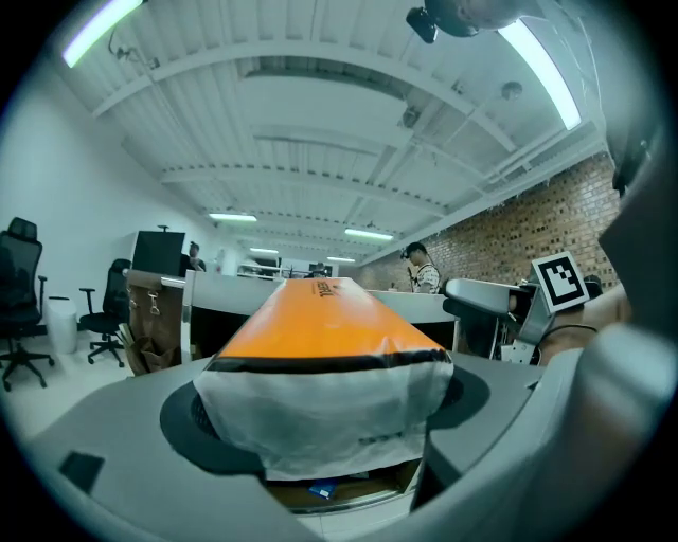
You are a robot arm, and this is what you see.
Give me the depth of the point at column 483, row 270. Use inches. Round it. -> Its depth is about 81 in.
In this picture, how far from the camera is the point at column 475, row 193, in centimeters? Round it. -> 225 cm.
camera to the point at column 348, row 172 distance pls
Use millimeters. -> Somewhere near 2357 mm.
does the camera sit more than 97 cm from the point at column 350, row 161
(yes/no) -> yes
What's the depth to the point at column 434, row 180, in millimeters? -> 2236 mm or so.
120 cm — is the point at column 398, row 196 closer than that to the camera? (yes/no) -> no
